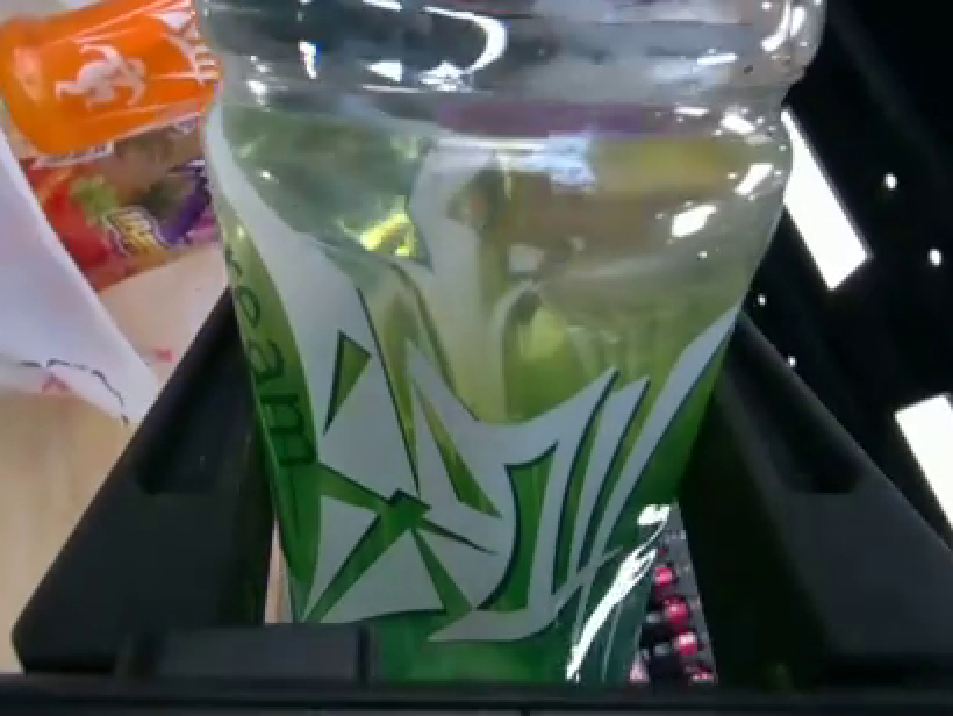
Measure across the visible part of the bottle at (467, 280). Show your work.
Actual size ~ 5.5 cm
Edges: (231, 280), (749, 280)
Size in pixels = 749 - 231 = 518 px
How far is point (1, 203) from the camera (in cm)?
24.4
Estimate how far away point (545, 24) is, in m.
0.069
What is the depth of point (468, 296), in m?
0.072
